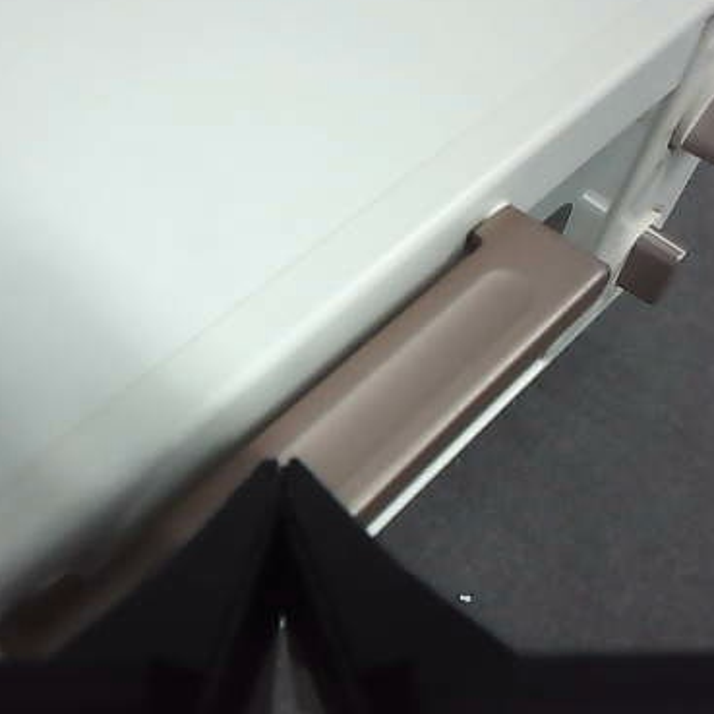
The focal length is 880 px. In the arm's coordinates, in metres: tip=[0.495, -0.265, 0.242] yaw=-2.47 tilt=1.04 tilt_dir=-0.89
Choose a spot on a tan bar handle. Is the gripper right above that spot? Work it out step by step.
Tan bar handle: pixel (366, 428)
Spot straight below the gripper: (288, 563)
Gap right in the picture ≈ 0.014 m
Gap up in the picture ≈ 0.031 m
Picture right, in the arm's axes = (cos(yaw), sin(yaw)) = (cos(-2.47), sin(-2.47)) = (-0.783, -0.622)
Picture up, in the arm's axes = (-sin(yaw), cos(yaw)) = (0.622, -0.783)
Move = gap right × picture right + gap up × picture up = 0.014 × (-0.783, -0.622) + 0.031 × (0.622, -0.783) = (0.008, -0.033) m
Target = tip + move = (0.495, -0.265) + (0.008, -0.033) = (0.503, -0.298) m
Length of the move = √(0.008² + (-0.033)²) = 0.034 m
Lined up (within 0.02 m)? 0.034 ≥ 0.02, so no
